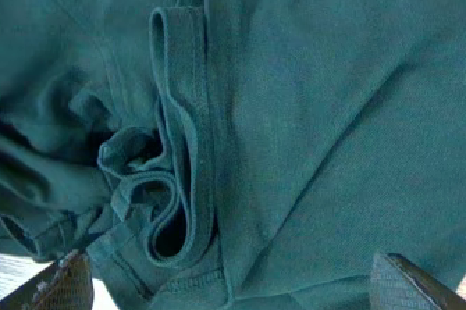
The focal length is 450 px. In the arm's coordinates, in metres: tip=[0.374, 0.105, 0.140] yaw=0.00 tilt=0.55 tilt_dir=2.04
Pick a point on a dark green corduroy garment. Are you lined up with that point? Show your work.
Dark green corduroy garment: pixel (207, 114)
Going straight down, the gripper lands at: (309, 198)
Offset right in the picture ~ -0.046 m
Offset up in the picture ~ 0.038 m
Picture right, in the arm's axes = (cos(yaw), sin(yaw)) = (cos(0.00), sin(0.00)) = (1.000, 0.000)
Picture up, in the arm's axes = (-sin(yaw), cos(yaw)) = (0.000, 1.000)
Move = offset right * picture right + offset up * picture up = -0.046 * (1.000, 0.000) + 0.038 * (0.000, 1.000) = (-0.046, 0.038) m
Target = tip + move = (0.374, 0.105) + (-0.046, 0.038) = (0.328, 0.143) m
Distance to move = sqrt((-0.046)**2 + 0.038**2) = 0.060 m
Lined up (within 0.02 m)? 0.060 >= 0.02, so no
